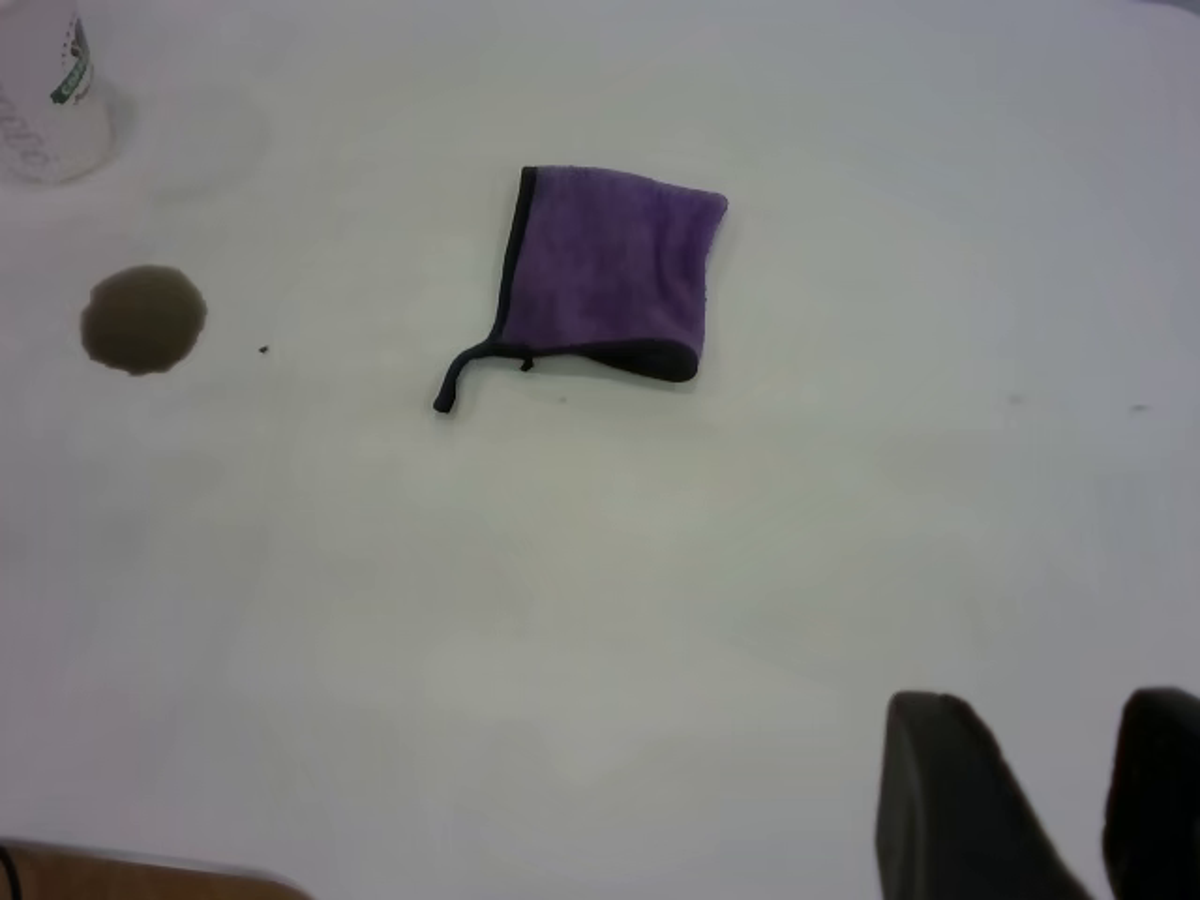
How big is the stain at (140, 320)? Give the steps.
Real size ≈ 6.0 cm
Opposite edges: (81, 320), (205, 320)
Size in the image = 205 − 81 = 124 px
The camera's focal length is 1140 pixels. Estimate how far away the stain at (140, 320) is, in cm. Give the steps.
Depth = focal length × real size ÷ size in the image = 1140 × 6.0 ÷ 124 = 55.2 cm
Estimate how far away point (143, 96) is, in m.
0.646
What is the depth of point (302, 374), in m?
0.560
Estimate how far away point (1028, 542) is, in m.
0.525
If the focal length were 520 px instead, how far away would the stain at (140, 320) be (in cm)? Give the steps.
Depth = focal length × real size ÷ size in the image = 520 × 6.0 ÷ 124 = 25.2 cm
